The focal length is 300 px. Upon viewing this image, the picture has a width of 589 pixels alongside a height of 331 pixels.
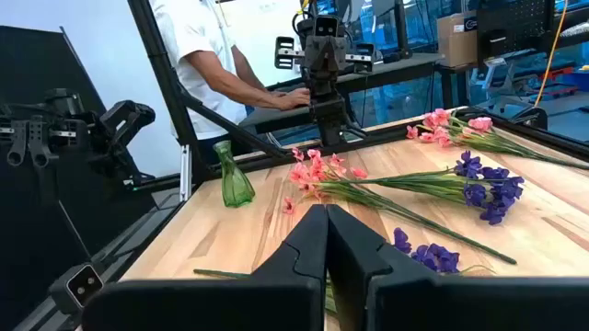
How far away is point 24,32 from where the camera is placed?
210.4 cm

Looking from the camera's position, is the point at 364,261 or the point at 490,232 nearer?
the point at 364,261

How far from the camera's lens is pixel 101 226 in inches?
95.49

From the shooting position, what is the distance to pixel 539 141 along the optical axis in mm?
540

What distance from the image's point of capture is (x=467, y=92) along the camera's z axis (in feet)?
10.56

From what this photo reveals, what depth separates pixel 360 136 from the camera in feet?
2.54

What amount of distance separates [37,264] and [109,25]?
2066 millimetres

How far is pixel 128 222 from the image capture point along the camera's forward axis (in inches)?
107.72

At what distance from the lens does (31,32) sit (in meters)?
2.17

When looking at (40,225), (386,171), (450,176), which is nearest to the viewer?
(450,176)

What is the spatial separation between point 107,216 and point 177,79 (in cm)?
231.1

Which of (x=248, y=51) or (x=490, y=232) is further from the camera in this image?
(x=248, y=51)

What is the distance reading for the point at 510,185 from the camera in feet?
1.24

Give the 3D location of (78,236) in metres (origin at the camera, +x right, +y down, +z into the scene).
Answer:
(-1.583, 0.509, 2.113)

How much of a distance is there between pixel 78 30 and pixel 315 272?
3392mm

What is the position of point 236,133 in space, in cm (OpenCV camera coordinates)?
(-16.1, -8.1, 76.0)

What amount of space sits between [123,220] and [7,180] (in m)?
0.96

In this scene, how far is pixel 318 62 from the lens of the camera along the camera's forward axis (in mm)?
531

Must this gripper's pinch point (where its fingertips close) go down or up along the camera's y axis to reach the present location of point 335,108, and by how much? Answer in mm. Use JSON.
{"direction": "up", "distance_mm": 155}

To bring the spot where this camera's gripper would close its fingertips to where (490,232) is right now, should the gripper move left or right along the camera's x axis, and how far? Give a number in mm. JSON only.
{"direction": "right", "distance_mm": 215}

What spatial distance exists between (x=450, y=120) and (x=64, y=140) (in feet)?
2.89

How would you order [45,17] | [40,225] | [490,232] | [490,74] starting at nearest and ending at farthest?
[490,232], [40,225], [45,17], [490,74]

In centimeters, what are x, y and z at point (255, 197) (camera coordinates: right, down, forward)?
(-9.4, 6.6, 62.4)

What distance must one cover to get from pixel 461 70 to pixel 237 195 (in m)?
2.21

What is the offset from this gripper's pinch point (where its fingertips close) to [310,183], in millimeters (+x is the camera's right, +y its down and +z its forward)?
(9, 15, 457)

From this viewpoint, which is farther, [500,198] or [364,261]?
[500,198]

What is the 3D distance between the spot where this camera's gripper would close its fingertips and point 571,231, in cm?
36.1
